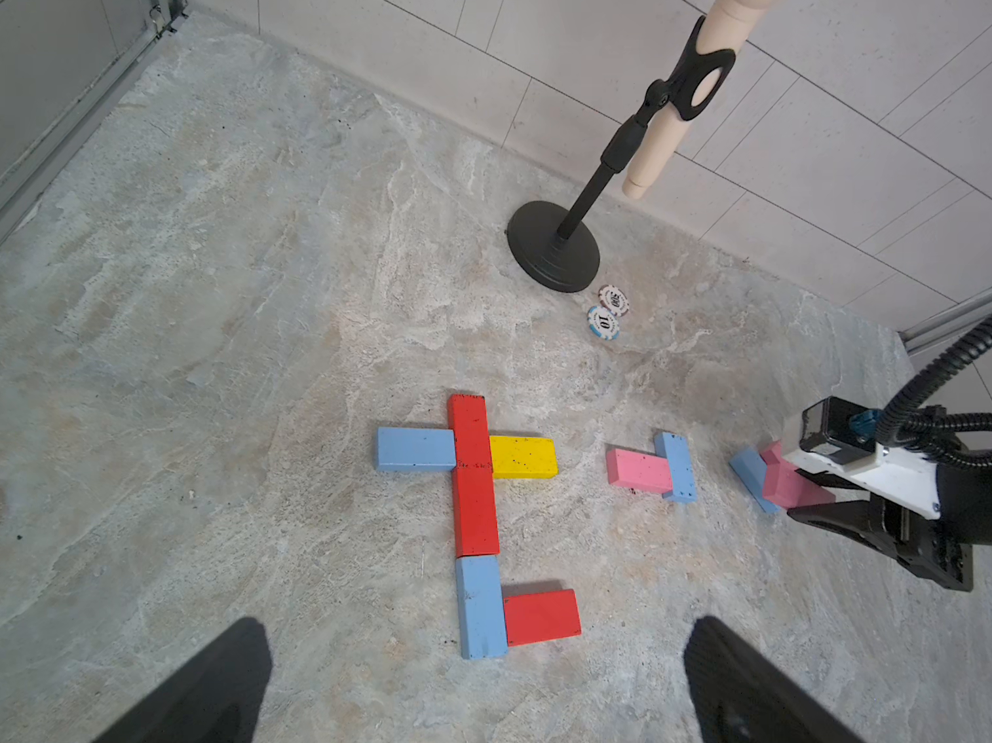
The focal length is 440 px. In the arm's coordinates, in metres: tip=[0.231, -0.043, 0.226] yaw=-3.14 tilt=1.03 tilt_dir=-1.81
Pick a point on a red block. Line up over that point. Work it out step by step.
Red block: at (543, 615)
Where the gripper would land: (350, 640)
Offset right in the picture ≈ 0.132 m
Offset up in the picture ≈ 0.015 m
Picture right, in the arm's axes = (cos(yaw), sin(yaw)) = (cos(-3.14), sin(-3.14)) = (-1.000, -0.002)
Picture up, in the arm's axes = (-sin(yaw), cos(yaw)) = (0.002, -1.000)
Move = offset right × picture right + offset up × picture up = 0.132 × (-1.000, -0.002) + 0.015 × (0.002, -1.000) = (-0.132, -0.015) m
Goal = tip + move = (0.231, -0.043) + (-0.132, -0.015) = (0.099, -0.058) m
Distance to move = √((-0.132)² + (-0.015)²) = 0.133 m
Lined up to begin with (within 0.02 m)? 0.133 ≥ 0.02, so no
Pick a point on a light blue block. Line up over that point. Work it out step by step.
Light blue block: at (481, 613)
Where the gripper would land: (350, 640)
Offset right in the picture ≈ 0.084 m
Offset up in the picture ≈ 0.015 m
Picture right, in the arm's axes = (cos(yaw), sin(yaw)) = (cos(-3.14), sin(-3.14)) = (-1.000, -0.002)
Picture up, in the arm's axes = (-sin(yaw), cos(yaw)) = (0.002, -1.000)
Move = offset right × picture right + offset up × picture up = 0.084 × (-1.000, -0.002) + 0.015 × (0.002, -1.000) = (-0.084, -0.015) m
Goal = tip + move = (0.231, -0.043) + (-0.084, -0.015) = (0.147, -0.058) m
Distance to move = √((-0.084)² + (-0.015)²) = 0.085 m
Lined up to begin with (within 0.02 m)? 0.085 ≥ 0.02, so no
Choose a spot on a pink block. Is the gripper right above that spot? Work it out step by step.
Pink block: at (635, 471)
Where the gripper would land: (350, 640)
Offset right in the picture ≈ 0.231 m
Offset up in the picture ≈ 0.125 m
Picture right, in the arm's axes = (cos(yaw), sin(yaw)) = (cos(-3.14), sin(-3.14)) = (-1.000, -0.002)
Picture up, in the arm's axes = (-sin(yaw), cos(yaw)) = (0.002, -1.000)
Move = offset right × picture right + offset up × picture up = 0.231 × (-1.000, -0.002) + 0.125 × (0.002, -1.000) = (-0.231, -0.125) m
Goal = tip + move = (0.231, -0.043) + (-0.231, -0.125) = (0.000, -0.168) m
Distance to move = √((-0.231)² + (-0.125)²) = 0.263 m
Lined up (within 0.02 m)? 0.263 ≥ 0.02, so no
